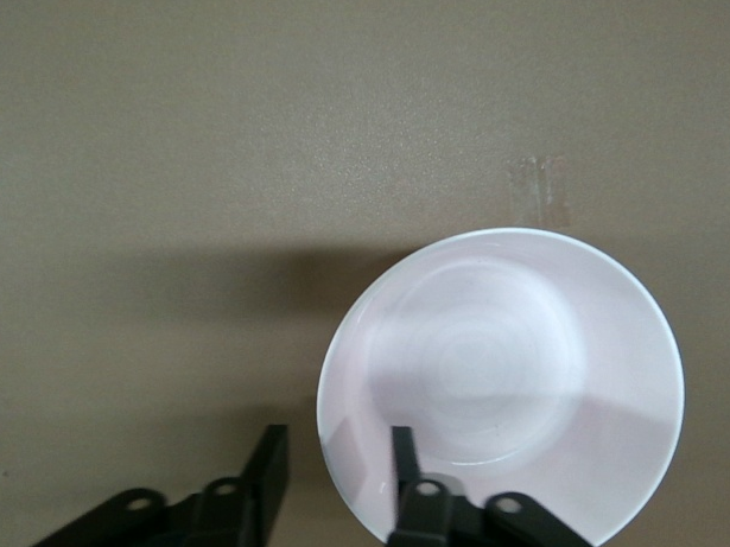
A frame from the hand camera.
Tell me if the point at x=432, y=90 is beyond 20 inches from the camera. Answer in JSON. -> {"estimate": false}
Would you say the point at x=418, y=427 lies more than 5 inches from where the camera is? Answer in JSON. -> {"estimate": true}
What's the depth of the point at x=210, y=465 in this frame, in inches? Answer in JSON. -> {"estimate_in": 7.7}
